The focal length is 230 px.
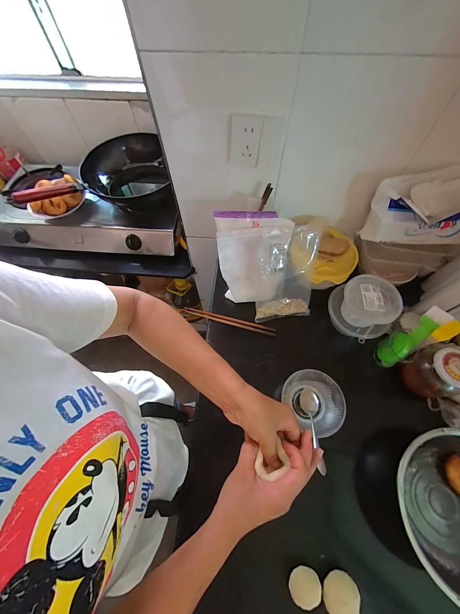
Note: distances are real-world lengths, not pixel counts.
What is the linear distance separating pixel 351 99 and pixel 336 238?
25.7 cm

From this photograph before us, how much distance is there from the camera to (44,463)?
17.2cm

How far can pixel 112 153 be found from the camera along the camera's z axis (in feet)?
2.621

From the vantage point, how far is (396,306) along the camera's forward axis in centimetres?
47.4

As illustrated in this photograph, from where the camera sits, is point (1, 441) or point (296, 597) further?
point (296, 597)

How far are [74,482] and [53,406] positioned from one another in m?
0.064

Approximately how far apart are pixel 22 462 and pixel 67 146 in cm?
133.7

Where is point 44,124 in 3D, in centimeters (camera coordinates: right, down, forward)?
(-75.1, -73.6, 94.9)

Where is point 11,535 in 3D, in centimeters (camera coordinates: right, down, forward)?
(-14.0, 14.6, 15.0)

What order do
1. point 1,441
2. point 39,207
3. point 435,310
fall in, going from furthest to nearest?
point 39,207 → point 435,310 → point 1,441

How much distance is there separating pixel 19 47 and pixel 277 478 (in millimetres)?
1622

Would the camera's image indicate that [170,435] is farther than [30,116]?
No

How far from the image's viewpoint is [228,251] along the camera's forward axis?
19.88 inches

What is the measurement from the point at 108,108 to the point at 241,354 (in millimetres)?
987

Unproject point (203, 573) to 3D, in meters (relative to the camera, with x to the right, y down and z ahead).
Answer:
(-0.029, 0.290, 0.256)

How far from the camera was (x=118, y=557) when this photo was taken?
0.257 m

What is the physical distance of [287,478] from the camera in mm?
279

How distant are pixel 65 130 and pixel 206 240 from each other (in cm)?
83.3

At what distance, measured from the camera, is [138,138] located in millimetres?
847

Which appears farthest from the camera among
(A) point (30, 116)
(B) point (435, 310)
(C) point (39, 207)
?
(A) point (30, 116)

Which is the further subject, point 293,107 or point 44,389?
point 293,107

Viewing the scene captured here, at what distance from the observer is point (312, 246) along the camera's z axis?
0.499 m

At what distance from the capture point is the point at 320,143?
1.720 ft
